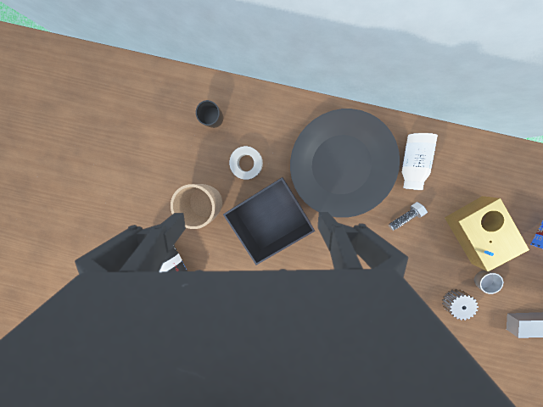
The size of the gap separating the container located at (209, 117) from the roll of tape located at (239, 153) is 5.5 cm.
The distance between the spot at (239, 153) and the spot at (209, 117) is 9.0 cm.
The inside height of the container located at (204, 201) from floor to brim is 6.3 cm.
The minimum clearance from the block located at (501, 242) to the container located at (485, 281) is 2.0 cm.
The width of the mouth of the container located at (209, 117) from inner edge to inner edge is 3.8 cm.
